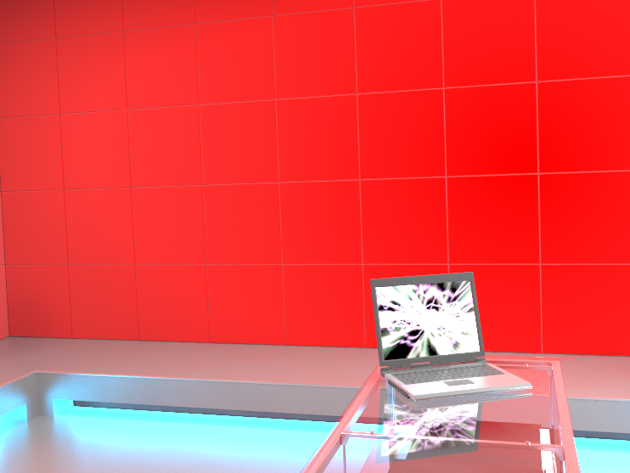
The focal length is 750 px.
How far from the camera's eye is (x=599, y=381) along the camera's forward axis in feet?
12.0

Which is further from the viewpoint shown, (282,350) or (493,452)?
(282,350)

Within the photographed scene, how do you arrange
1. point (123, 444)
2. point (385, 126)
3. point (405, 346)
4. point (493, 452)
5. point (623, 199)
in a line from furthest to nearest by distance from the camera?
point (385, 126) → point (623, 199) → point (123, 444) → point (405, 346) → point (493, 452)

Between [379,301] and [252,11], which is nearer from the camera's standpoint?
[379,301]

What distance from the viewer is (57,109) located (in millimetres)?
4912

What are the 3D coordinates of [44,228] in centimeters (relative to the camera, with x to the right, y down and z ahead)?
(-182, -6, 502)

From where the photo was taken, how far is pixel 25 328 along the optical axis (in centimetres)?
513

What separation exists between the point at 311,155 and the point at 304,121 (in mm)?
211

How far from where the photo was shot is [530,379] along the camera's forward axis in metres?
2.19

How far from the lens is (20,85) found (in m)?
4.97

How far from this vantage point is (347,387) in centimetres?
372

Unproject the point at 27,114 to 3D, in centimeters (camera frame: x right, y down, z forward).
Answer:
(-193, -82, 498)

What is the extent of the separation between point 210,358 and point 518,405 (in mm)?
2676

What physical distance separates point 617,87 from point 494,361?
2.25m

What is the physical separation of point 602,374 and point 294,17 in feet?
8.51

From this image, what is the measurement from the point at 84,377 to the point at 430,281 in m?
2.49

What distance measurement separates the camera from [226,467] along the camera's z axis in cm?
339

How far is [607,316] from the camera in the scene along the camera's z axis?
4132 millimetres

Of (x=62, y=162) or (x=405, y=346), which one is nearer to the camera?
(x=405, y=346)

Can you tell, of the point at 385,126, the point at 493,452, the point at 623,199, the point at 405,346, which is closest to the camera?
the point at 493,452

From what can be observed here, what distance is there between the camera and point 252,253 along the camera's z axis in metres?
4.64

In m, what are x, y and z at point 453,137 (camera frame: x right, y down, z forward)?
(0.78, -0.56, 4.26)

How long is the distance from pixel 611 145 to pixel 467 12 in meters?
1.07
